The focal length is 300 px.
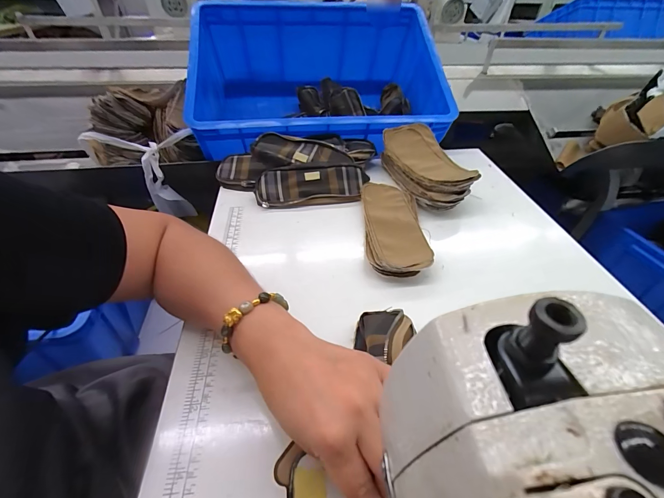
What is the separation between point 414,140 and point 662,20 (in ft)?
5.202

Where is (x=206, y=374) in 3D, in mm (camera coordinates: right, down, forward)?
(-122, 123, 295)

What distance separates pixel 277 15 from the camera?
0.685m

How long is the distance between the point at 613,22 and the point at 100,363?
2037 mm

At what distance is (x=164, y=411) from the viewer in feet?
0.883

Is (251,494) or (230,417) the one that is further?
(230,417)

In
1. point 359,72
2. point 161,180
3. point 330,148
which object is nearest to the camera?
point 330,148

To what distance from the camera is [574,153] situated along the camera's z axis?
31.74 inches

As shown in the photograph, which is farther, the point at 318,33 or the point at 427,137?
the point at 318,33

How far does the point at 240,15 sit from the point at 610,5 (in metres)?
1.549

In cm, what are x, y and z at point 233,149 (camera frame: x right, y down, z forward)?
(-19.4, -19.7, 59.8)

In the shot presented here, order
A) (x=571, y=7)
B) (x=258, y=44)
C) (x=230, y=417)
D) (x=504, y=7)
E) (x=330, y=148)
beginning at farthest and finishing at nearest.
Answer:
(x=504, y=7) → (x=571, y=7) → (x=258, y=44) → (x=330, y=148) → (x=230, y=417)

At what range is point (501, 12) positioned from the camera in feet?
4.997

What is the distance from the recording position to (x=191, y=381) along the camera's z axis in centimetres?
29.0

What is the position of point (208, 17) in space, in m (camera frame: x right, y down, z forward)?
(-0.275, -0.516, 0.675)

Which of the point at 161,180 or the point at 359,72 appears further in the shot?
the point at 359,72

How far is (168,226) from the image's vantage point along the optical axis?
1.108ft

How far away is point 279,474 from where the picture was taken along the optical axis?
0.788 ft

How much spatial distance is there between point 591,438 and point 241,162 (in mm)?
556

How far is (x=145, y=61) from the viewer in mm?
825

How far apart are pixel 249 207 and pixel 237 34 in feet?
1.634

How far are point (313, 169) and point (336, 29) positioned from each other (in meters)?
0.465

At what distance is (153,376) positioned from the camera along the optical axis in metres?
0.441
